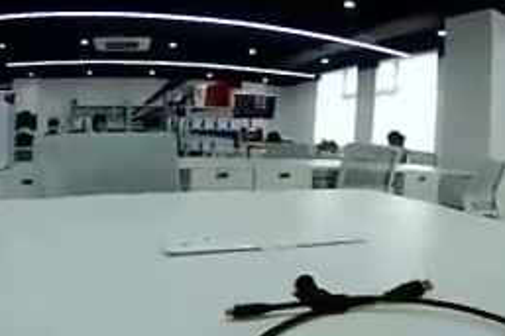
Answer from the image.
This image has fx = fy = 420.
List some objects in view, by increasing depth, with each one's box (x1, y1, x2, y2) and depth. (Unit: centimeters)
office chair: [33, 132, 181, 198], 101.9 cm
office chair: [336, 143, 401, 191], 284.2 cm
office chair: [263, 141, 312, 159], 443.8 cm
computer monitor: [234, 92, 275, 120], 538.6 cm
white pillar: [354, 65, 377, 143], 620.1 cm

